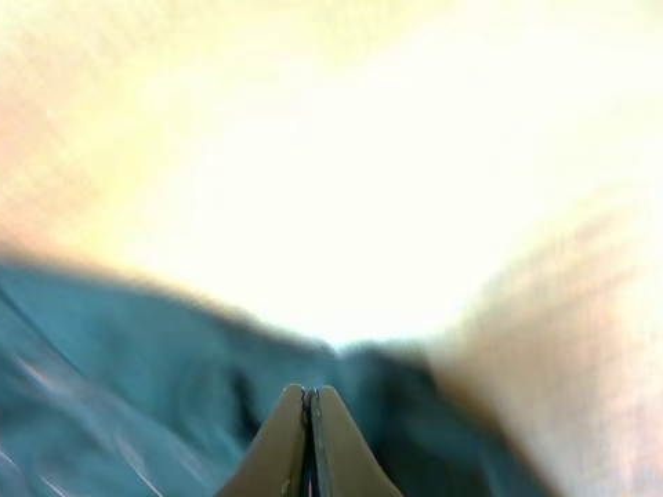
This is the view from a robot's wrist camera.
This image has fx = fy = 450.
How far is the surface at (x=573, y=142) from me, looking through this camera? Use centimetres.
Answer:
The surface at (x=573, y=142) sits about 17.0 centimetres away.
How far away does the surface at (x=536, y=460) sit from the point where this was shot? Use centimetres.
Answer:
It's about 15.9 centimetres away.
Please compute the straight-line distance between the surface at (x=573, y=142) and the surface at (x=620, y=367). Use centimetres.
Answer:
Roughly 8.2 centimetres.
I'd like to know the distance between the surface at (x=120, y=280) and the surface at (x=616, y=72). Use centimetres.
Answer:
Close to 22.3 centimetres.
